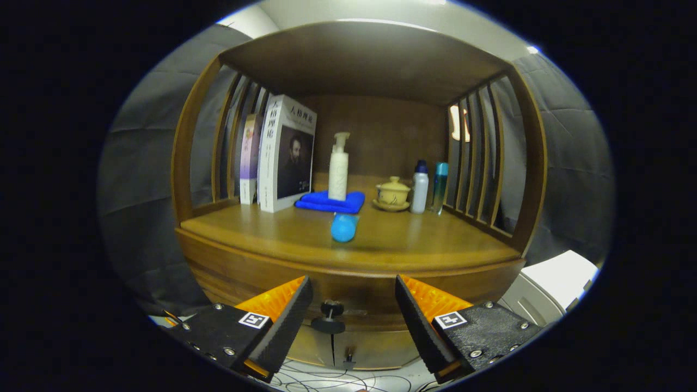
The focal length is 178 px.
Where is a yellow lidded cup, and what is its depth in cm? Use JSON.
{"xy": [392, 193], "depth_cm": 37.5}
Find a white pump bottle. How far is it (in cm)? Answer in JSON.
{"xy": [338, 169], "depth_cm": 39.0}
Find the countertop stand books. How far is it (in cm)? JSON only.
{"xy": [286, 152], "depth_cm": 32.5}
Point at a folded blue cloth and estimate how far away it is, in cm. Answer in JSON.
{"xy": [331, 202], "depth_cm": 36.1}
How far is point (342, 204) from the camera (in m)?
0.36
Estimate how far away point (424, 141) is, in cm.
46.9
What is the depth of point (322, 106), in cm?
45.5
